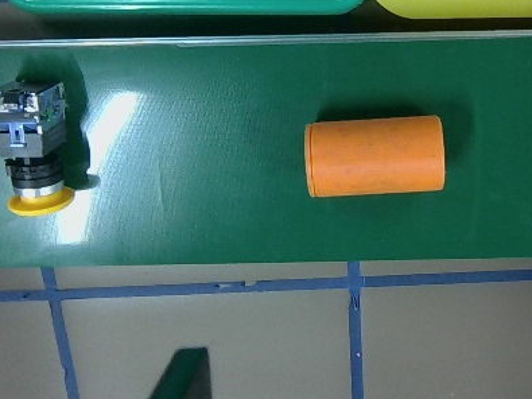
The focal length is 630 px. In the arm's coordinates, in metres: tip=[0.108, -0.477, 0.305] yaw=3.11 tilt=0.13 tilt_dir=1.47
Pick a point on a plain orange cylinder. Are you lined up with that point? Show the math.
Plain orange cylinder: pixel (388, 154)
Spot straight below the gripper: (374, 144)
Error right in the picture ≈ 0.009 m
Error up in the picture ≈ -0.006 m
Picture right, in the arm's axes = (cos(yaw), sin(yaw)) = (cos(3.11), sin(3.11)) = (-1.000, 0.032)
Picture up, in the arm's axes = (-sin(yaw), cos(yaw)) = (-0.032, -1.000)
Move = error right × picture right + error up × picture up = 0.009 × (-1.000, 0.032) + (-0.006) × (-0.032, -1.000) = (-0.009, 0.006) m
New position = tip + move = (0.108, -0.477) + (-0.009, 0.006) = (0.099, -0.471) m
Distance to move = √((-0.009)² + 0.006²) = 0.011 m
Lined up (within 0.02 m)? 0.011 < 0.02, so yes
